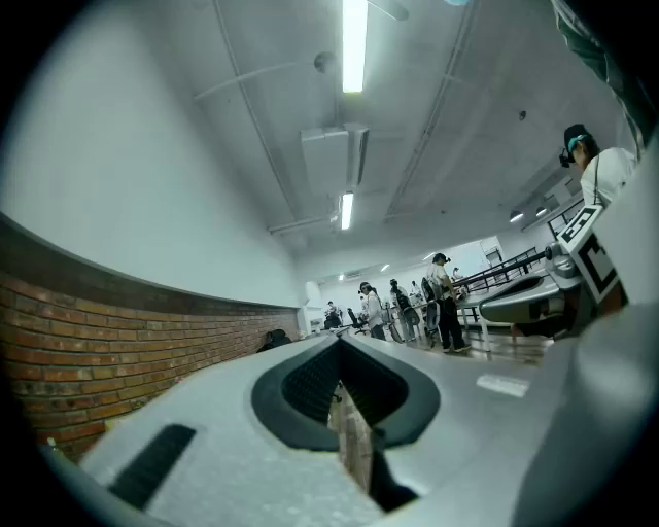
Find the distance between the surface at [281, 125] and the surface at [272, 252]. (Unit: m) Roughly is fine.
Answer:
They're about 2.0 m apart.
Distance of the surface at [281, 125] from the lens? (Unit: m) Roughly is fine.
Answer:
That's 1.5 m.
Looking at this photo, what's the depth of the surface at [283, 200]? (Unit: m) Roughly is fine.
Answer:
Estimated at 2.5 m.
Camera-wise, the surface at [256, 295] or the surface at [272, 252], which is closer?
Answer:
Should be the surface at [256, 295].
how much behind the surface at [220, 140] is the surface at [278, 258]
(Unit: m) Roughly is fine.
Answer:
By about 1.7 m.
